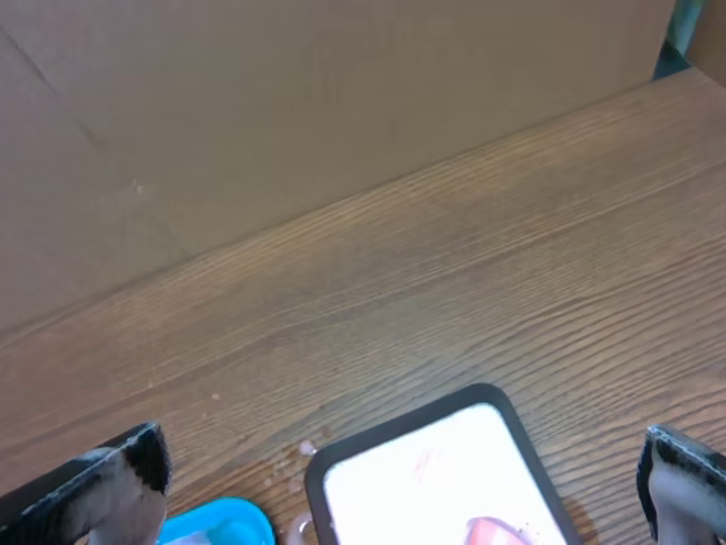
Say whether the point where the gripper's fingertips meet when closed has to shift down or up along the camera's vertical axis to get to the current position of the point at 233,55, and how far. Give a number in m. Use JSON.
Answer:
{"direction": "up", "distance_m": 0.242}

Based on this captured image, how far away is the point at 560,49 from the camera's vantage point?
0.566m

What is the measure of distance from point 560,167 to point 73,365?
0.634m

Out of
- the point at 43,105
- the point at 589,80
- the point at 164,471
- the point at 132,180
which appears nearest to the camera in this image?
the point at 164,471

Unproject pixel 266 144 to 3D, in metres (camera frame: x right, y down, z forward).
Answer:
(-0.106, -0.144, 0.560)

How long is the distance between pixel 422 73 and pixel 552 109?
20.7cm

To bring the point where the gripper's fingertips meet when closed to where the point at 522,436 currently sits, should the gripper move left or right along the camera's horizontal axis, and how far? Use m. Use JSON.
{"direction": "right", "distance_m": 0.134}

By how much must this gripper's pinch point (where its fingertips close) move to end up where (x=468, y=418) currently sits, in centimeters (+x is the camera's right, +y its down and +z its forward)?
(9.0, 9.9, 35.0)

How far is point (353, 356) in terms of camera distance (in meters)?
0.520

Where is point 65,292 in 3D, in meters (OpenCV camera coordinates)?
(-0.370, 0.025, 0.641)

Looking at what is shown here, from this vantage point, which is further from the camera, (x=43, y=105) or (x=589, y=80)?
(x=589, y=80)

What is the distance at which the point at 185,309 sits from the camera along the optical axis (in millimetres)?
609

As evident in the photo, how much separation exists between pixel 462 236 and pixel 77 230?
0.438m

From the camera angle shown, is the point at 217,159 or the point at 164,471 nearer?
the point at 164,471

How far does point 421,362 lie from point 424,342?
0.022m

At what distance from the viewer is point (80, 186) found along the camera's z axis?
539mm

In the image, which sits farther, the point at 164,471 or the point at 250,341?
the point at 250,341

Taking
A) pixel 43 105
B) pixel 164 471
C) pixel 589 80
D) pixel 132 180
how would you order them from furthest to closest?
pixel 589 80, pixel 132 180, pixel 43 105, pixel 164 471

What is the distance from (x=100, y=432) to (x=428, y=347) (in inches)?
14.18

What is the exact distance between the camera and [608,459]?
40.5 cm

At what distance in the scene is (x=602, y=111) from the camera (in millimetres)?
633

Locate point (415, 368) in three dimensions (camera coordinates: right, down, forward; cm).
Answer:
(5.4, 9.7, 49.6)

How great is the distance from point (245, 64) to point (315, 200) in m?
0.197

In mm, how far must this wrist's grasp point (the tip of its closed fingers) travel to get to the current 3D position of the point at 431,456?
368

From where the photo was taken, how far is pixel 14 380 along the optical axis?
0.608 m

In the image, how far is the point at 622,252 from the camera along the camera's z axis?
511mm

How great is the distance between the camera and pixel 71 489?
72mm
